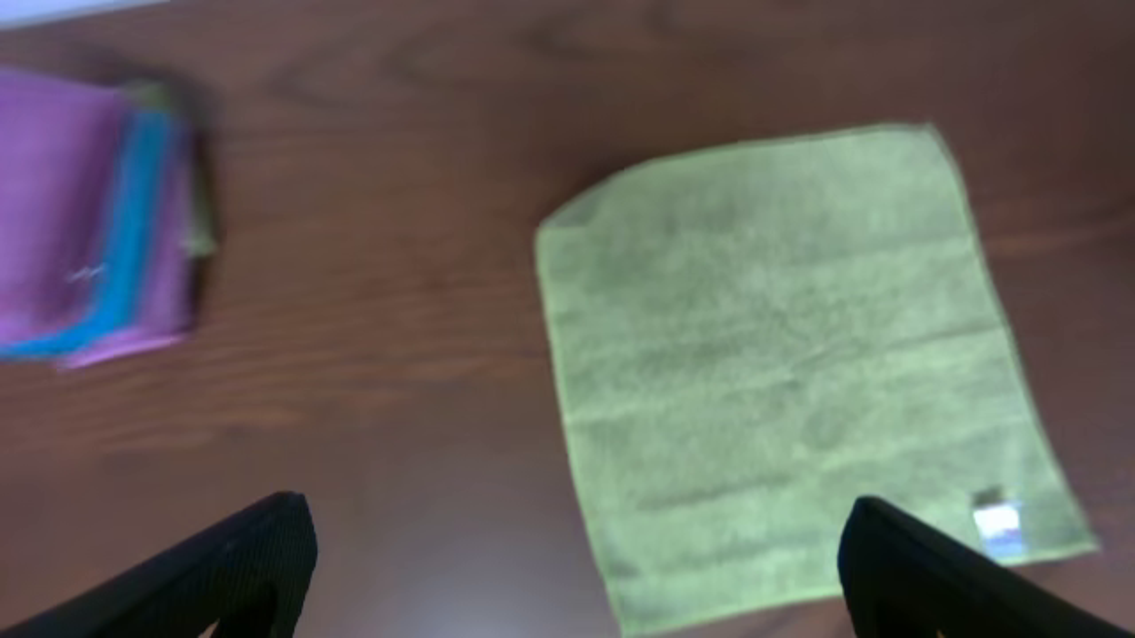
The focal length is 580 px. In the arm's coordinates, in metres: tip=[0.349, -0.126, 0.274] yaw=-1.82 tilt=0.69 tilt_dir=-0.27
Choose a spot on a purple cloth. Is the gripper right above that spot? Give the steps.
Purple cloth: pixel (61, 116)
Spot straight below the gripper: (563, 476)
Error right in the picture ≈ -0.274 m
Error up in the picture ≈ 0.188 m
Picture right, in the arm's axes = (cos(yaw), sin(yaw)) = (cos(-1.82), sin(-1.82)) = (-0.247, -0.969)
Picture up, in the arm's axes = (-sin(yaw), cos(yaw)) = (0.969, -0.247)
Move = error right × picture right + error up × picture up = -0.274 × (-0.247, -0.969) + 0.188 × (0.969, -0.247) = (0.250, 0.219) m
New position = tip + move = (0.349, -0.126) + (0.250, 0.219) = (0.599, 0.093) m
Length of the move = √(0.250² + 0.219²) = 0.332 m
Lined up (within 0.02 m)? 0.332 ≥ 0.02, so no
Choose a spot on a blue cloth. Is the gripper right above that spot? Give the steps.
Blue cloth: pixel (139, 171)
Spot straight below the gripper: (563, 476)
Error right in the picture ≈ -0.260 m
Error up in the picture ≈ 0.178 m
Picture right, in the arm's axes = (cos(yaw), sin(yaw)) = (cos(-1.82), sin(-1.82)) = (-0.247, -0.969)
Picture up, in the arm's axes = (-sin(yaw), cos(yaw)) = (0.969, -0.247)
Move = error right × picture right + error up × picture up = -0.260 × (-0.247, -0.969) + 0.178 × (0.969, -0.247) = (0.237, 0.208) m
New position = tip + move = (0.349, -0.126) + (0.237, 0.208) = (0.586, 0.082) m
Length of the move = √(0.237² + 0.208²) = 0.315 m
Lined up (within 0.02 m)? 0.315 ≥ 0.02, so no
